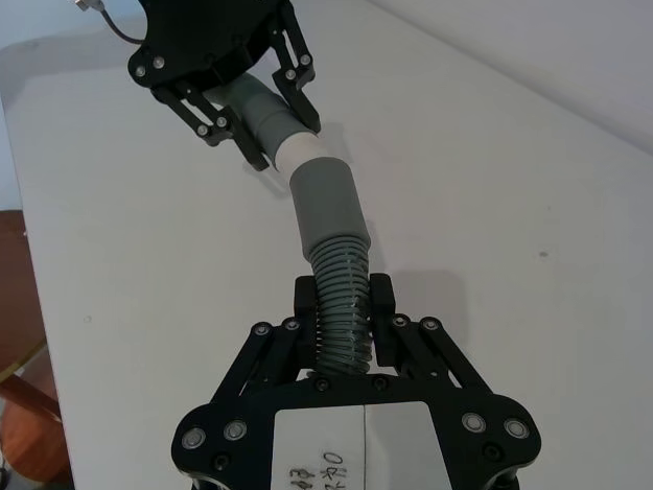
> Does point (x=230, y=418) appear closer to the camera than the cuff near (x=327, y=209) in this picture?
yep
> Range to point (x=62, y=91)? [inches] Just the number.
20.0
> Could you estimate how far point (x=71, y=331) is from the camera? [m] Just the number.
0.300
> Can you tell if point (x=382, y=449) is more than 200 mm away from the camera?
nope
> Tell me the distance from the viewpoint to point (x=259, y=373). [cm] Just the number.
13.7
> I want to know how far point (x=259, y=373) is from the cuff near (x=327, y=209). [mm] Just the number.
73
